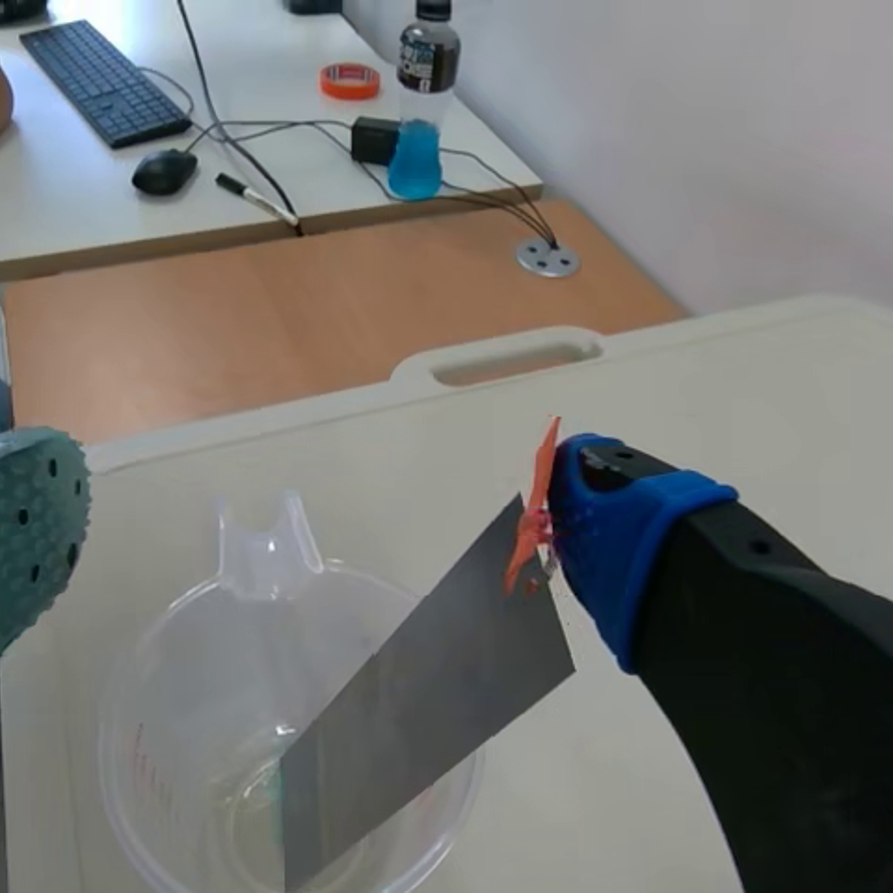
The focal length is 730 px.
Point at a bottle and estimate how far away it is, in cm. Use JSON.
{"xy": [430, 51], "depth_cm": 77.3}
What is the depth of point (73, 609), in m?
0.287
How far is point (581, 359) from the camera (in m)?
0.415
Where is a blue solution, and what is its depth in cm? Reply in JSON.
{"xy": [413, 177], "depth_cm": 89.3}
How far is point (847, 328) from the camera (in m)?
0.443
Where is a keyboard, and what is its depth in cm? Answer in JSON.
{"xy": [127, 110], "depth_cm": 97.3}
